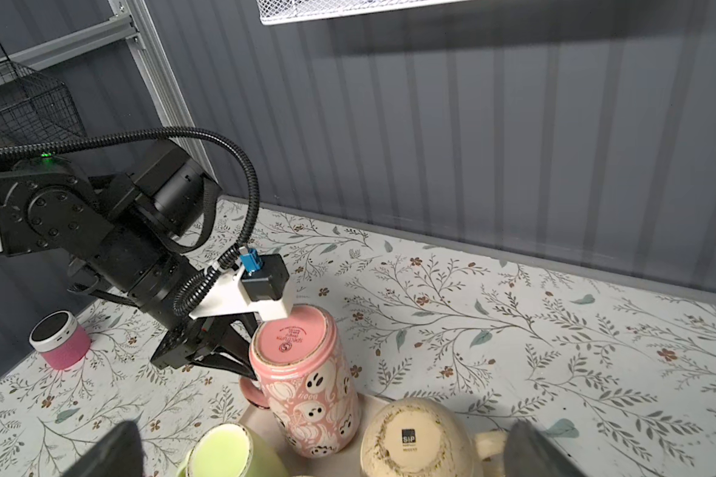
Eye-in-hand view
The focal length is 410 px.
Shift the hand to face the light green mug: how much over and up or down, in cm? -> Left 7.8 cm; down 23.1 cm
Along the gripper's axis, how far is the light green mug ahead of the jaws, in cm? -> ~14.7 cm
